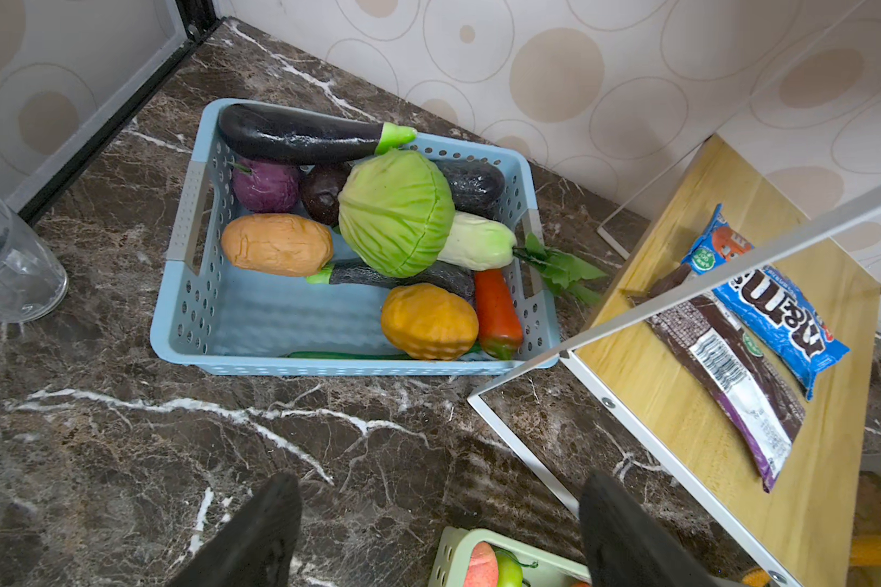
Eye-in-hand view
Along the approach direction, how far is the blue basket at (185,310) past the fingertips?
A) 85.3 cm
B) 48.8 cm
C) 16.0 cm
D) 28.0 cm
C

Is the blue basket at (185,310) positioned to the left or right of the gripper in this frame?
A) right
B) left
B

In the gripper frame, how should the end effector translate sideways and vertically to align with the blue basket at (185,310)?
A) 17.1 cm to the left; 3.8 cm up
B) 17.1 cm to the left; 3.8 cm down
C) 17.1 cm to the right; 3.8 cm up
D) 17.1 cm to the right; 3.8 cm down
B

